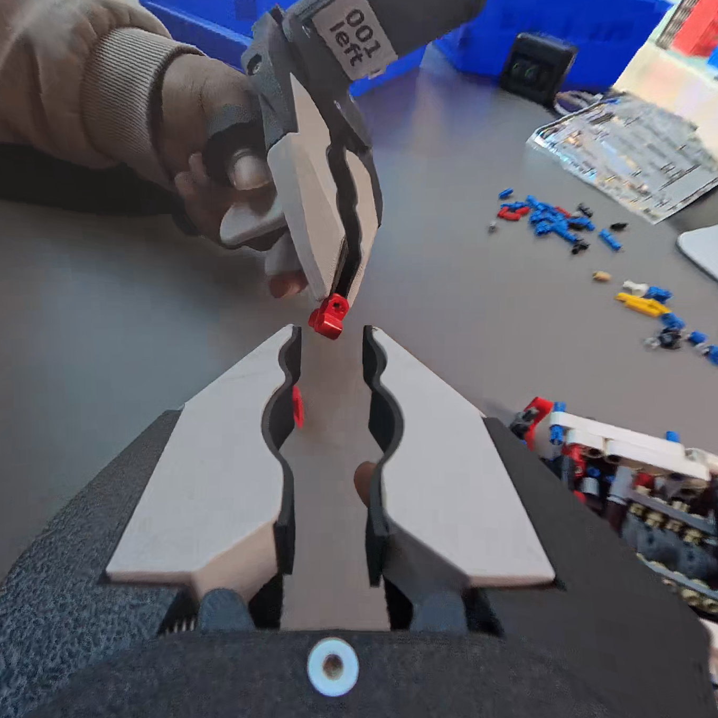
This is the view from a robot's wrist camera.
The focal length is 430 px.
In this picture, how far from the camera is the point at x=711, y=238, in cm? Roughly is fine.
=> 42 centimeters or so.
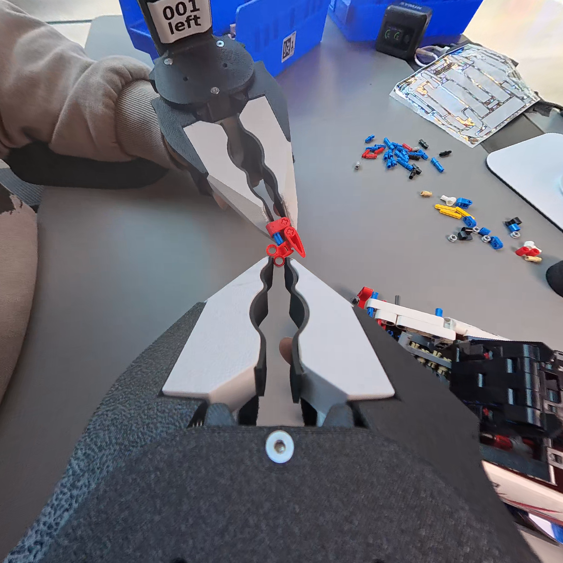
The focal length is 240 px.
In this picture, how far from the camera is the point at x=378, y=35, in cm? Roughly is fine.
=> 44 centimeters or so.
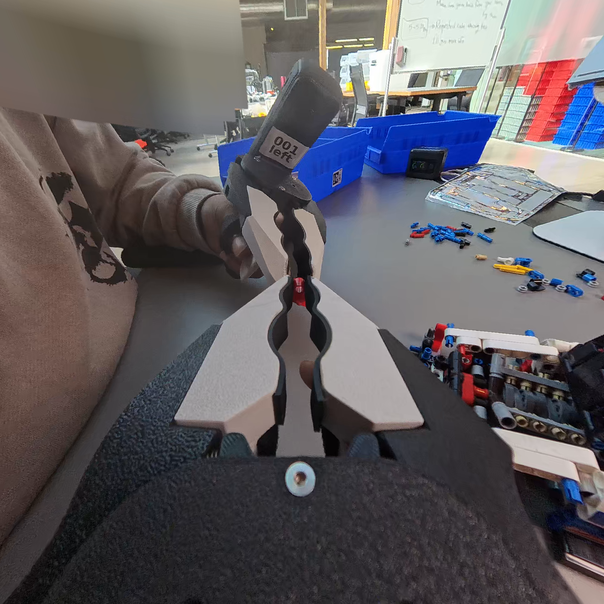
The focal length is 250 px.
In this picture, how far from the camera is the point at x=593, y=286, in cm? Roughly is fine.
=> 27 centimeters or so.
